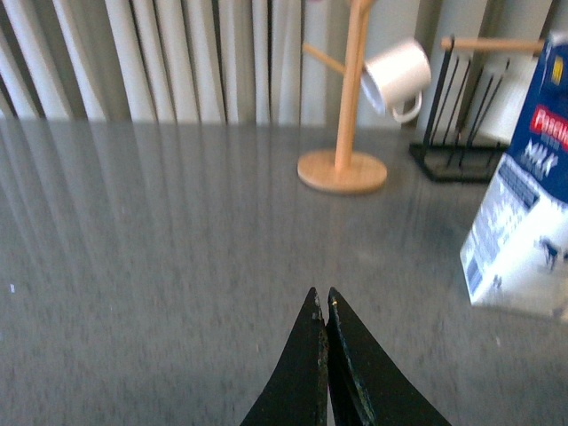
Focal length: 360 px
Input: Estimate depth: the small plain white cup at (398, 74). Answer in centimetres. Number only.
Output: 42.2
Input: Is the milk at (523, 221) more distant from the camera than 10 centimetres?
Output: yep
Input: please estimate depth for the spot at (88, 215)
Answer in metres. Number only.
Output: 0.407
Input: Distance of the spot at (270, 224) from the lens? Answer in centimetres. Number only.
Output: 40.2
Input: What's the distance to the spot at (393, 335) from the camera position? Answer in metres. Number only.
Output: 0.268
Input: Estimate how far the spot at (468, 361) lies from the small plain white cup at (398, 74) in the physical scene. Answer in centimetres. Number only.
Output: 32.3
